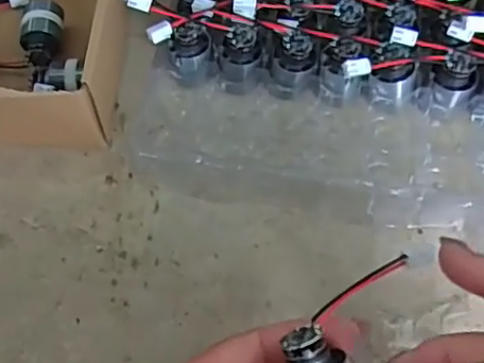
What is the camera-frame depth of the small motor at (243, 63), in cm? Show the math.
Edge pixels: (240, 23), (240, 93)
Physical size across the line of sight ~ 4.5 cm
Size in pixels = 93 - 23 = 70 px
Focal length ~ 630 px
Distance from the camera = focal length * physical size / size in pixels = 630 * 4.5 / 70 = 40.5 cm
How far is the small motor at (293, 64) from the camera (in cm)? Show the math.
Edge pixels: (293, 30), (292, 96)
Physical size across the line of sight ~ 4.2 cm
Size in pixels = sqrt((293 - 292)**2 + (96 - 30)**2) = 66 px
Distance from the camera = focal length * physical size / size in pixels = 630 * 4.2 / 66 = 40.1 cm
